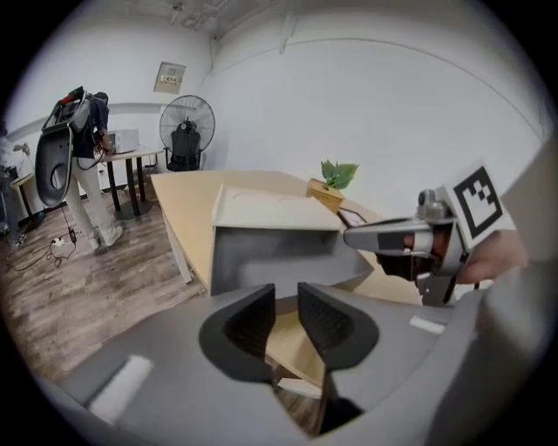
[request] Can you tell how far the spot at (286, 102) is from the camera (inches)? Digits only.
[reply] 37.6
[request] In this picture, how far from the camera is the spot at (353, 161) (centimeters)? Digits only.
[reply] 82.1
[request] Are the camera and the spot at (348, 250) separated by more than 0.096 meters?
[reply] Yes
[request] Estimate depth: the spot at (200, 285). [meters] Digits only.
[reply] 0.808
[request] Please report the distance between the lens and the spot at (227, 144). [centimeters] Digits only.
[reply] 157.8
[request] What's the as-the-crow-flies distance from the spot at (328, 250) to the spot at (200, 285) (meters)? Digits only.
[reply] 0.946
